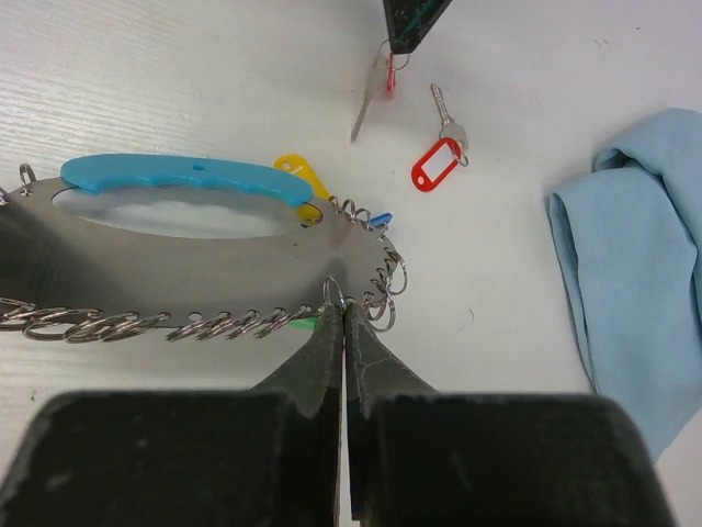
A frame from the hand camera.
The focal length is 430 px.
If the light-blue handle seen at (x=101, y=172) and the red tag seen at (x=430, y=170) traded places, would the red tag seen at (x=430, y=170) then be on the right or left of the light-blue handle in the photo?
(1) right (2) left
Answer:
(2) left
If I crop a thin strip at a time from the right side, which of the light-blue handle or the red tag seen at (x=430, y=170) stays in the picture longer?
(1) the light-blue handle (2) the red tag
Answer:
(1) the light-blue handle
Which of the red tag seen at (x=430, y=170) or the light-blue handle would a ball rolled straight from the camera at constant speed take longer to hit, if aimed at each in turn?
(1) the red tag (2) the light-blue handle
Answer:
(1) the red tag
